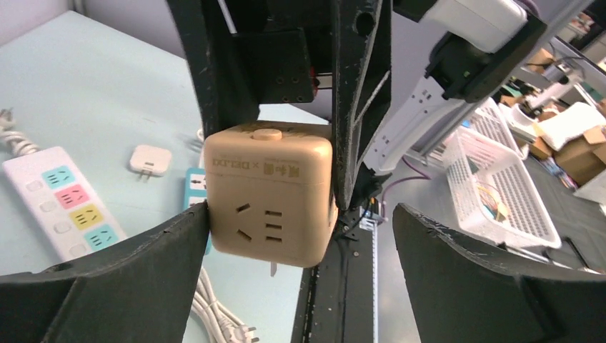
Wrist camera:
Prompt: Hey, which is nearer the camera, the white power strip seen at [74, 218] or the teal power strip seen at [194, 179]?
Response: the white power strip

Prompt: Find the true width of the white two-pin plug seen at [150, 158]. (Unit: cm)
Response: 6.8 centimetres

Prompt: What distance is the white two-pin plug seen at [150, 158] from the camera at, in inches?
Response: 22.4 inches

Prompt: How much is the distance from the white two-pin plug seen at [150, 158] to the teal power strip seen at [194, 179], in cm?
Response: 9.3 centimetres

